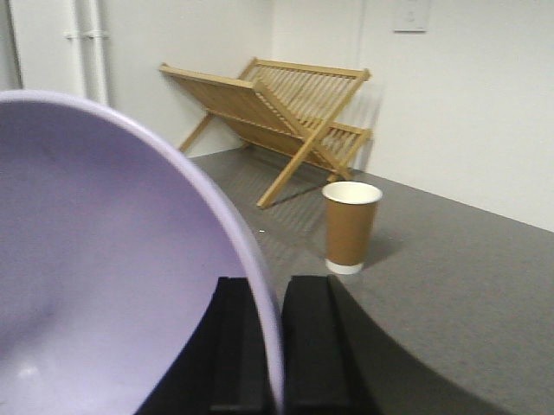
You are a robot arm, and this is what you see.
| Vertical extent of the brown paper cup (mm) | 129 |
